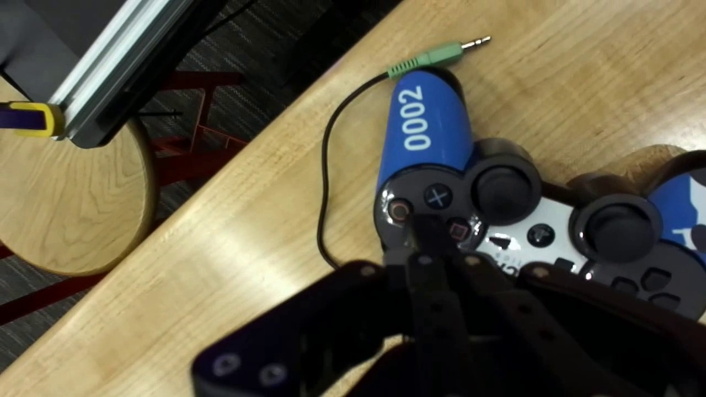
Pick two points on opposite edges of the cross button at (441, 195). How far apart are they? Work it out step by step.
Physical span ≈ 1.1 cm
Opposite edges: (424, 199), (451, 194)
Apparent span = √((451 − 424)² + (199 − 194)²) = 27 px
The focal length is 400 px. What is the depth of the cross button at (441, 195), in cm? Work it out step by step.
Depth = focal length × physical span / apparent span = 400 × 1.1 / 27 = 16.3 cm
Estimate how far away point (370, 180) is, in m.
0.220
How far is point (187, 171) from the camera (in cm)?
71.0
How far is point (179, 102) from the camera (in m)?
1.199
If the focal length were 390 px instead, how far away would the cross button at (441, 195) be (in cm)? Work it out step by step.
Depth = focal length × physical span / apparent span = 390 × 1.1 / 27 = 15.9 cm
